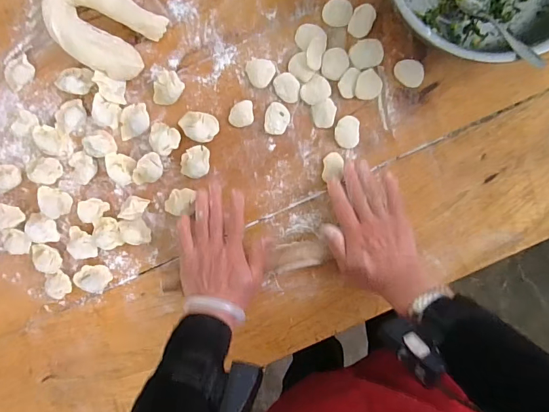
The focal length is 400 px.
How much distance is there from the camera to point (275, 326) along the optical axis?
54.4cm

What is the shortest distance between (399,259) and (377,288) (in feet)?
0.142

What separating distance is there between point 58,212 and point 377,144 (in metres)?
0.428

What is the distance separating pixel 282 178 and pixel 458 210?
0.769 feet

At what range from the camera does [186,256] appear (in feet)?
1.629

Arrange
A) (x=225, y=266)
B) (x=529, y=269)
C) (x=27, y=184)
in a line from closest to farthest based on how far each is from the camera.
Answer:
(x=225, y=266) → (x=27, y=184) → (x=529, y=269)

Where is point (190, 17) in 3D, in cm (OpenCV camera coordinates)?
(-10.7, -24.2, 51.7)

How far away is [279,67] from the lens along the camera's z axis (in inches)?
20.27

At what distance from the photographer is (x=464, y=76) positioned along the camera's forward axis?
510mm

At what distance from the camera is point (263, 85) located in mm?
515

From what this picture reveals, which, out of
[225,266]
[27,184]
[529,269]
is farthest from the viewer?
[529,269]

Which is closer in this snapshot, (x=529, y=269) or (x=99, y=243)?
(x=99, y=243)

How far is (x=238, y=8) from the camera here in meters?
0.514

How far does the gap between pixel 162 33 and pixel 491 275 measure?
44.86 inches

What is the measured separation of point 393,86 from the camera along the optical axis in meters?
0.514

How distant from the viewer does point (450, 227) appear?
53.0cm

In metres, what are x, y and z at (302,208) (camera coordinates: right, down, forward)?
(0.037, 0.003, 0.534)

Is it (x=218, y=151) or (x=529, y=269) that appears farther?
(x=529, y=269)

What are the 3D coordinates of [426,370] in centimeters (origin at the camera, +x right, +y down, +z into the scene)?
(14.6, 15.9, 38.9)

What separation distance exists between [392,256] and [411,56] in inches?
9.94

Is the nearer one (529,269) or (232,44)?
(232,44)

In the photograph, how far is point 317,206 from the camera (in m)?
0.533

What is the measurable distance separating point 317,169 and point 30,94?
387mm
